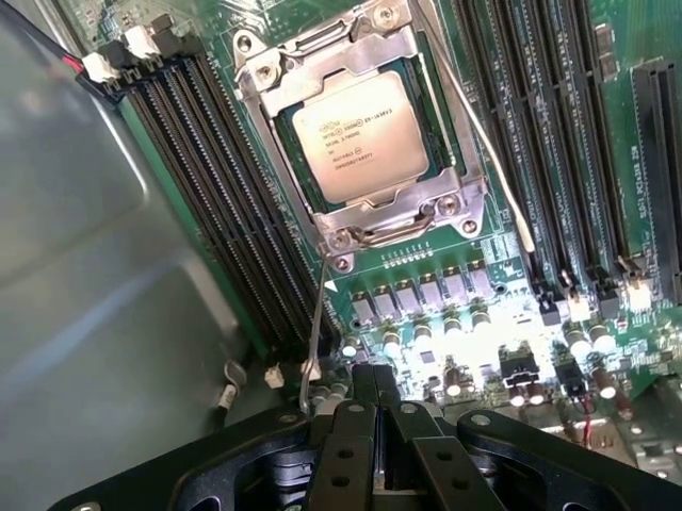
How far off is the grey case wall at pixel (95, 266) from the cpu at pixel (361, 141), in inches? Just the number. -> 4.2
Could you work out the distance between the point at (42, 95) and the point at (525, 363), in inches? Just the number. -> 8.7
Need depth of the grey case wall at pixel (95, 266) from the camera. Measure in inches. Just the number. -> 5.8
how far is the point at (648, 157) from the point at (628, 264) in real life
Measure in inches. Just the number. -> 1.6
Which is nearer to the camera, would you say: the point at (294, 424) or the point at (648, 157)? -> point at (294, 424)
